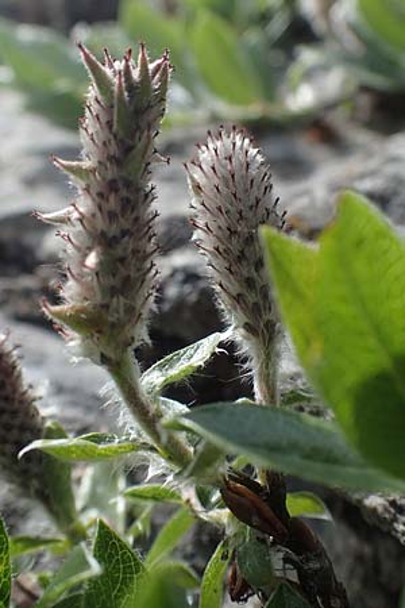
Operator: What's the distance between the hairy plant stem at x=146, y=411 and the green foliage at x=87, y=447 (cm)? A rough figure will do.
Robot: 1 centimetre
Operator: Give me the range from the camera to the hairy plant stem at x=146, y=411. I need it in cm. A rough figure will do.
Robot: 19 centimetres
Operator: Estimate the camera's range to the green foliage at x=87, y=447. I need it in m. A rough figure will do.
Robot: 0.19 metres
